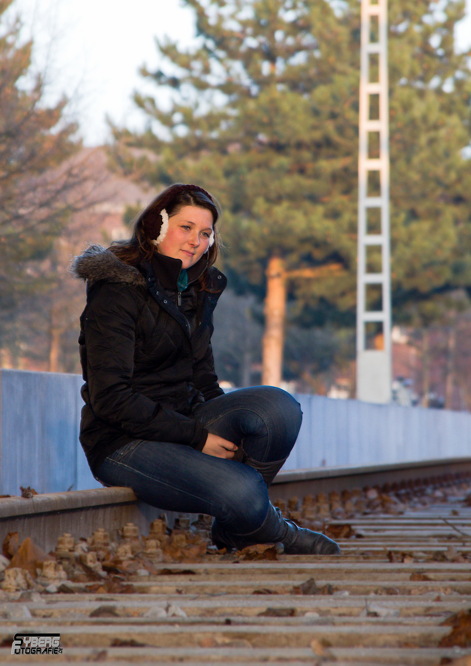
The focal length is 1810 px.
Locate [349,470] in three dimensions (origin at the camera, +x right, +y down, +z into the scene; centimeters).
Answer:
(88, 106, 1408)

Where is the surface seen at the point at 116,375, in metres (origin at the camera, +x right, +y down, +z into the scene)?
(-0.44, 0.16, 6.76)

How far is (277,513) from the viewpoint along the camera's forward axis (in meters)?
7.19

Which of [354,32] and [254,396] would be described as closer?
[254,396]

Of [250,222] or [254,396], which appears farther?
[250,222]

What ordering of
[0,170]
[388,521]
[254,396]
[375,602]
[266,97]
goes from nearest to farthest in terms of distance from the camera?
[375,602] → [254,396] → [388,521] → [0,170] → [266,97]

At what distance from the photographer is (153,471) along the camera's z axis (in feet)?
23.0

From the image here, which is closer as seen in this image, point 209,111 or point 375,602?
point 375,602

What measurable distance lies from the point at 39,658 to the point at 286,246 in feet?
182

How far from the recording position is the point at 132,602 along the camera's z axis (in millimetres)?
4977

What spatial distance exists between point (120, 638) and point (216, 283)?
3.85 meters

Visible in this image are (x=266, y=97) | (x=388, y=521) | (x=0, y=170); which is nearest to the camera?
(x=388, y=521)

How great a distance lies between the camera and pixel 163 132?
59.4 metres

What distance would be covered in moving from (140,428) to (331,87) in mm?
49914

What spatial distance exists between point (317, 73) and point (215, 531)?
5512 centimetres

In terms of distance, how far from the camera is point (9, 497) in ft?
20.7

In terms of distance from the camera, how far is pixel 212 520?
894 cm

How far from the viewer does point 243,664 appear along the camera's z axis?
375cm

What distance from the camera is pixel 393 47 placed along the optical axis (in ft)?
186

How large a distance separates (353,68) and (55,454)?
53588 mm

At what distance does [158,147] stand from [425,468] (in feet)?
126

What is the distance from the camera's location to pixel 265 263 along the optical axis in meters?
62.9

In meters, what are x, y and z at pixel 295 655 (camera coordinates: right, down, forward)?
(0.13, 0.69, 3.86)
